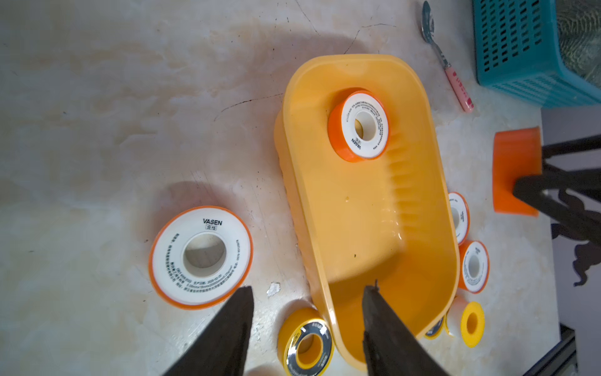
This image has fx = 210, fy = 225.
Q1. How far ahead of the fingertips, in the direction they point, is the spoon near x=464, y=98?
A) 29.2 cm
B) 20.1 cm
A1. A) 29.2 cm

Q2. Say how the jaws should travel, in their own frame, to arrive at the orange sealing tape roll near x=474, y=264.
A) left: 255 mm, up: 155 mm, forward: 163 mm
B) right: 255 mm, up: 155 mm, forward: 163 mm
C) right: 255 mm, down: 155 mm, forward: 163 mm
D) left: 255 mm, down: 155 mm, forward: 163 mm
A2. C) right: 255 mm, down: 155 mm, forward: 163 mm

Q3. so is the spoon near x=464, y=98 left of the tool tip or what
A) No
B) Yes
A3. A) No

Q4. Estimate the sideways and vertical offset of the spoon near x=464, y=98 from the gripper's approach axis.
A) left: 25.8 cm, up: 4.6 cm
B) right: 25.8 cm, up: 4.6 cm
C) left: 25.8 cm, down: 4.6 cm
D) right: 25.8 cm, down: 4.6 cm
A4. B) right: 25.8 cm, up: 4.6 cm

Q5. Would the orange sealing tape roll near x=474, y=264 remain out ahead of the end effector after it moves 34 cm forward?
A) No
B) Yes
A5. A) No

